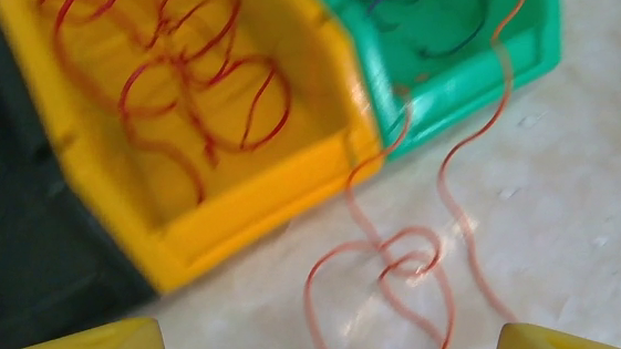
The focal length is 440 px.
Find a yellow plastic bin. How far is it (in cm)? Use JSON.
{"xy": [177, 164], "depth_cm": 23.9}
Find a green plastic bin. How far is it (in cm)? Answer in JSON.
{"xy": [409, 36], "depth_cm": 27.6}
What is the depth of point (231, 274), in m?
0.22
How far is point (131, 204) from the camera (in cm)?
17.5
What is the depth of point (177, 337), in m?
0.21
